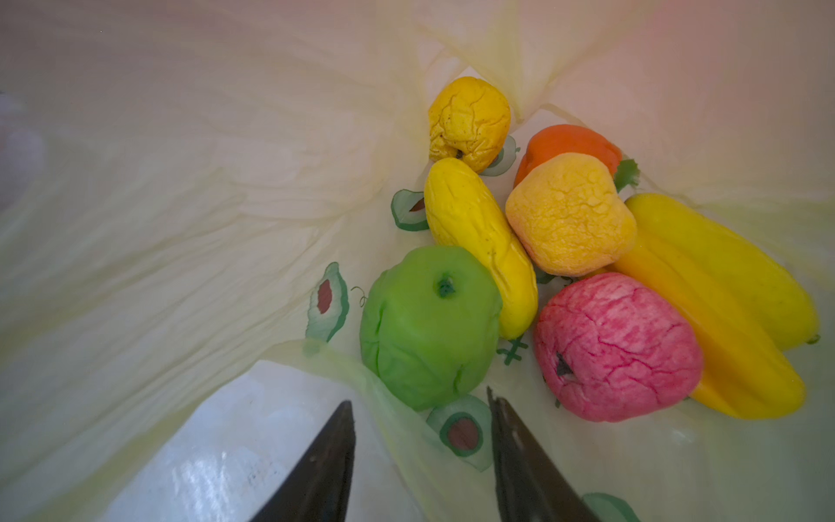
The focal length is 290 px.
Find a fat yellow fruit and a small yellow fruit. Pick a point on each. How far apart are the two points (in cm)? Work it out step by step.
Fat yellow fruit: pixel (465, 216), depth ≈ 18.2 cm
Small yellow fruit: pixel (572, 222), depth ≈ 15.2 cm
Gap in the image plane ≈ 5.2 cm
Depth gap = 18.2 - 15.2 = 3.0 cm
Distance = √(gap in the image plane² + depth gap²) = √(5.2² + 3.0²) = 6.0 cm
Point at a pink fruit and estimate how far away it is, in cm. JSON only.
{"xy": [619, 352], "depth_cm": 13.1}
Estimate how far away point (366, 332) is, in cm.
13.9
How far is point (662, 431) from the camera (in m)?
0.165
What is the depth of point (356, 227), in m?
0.226
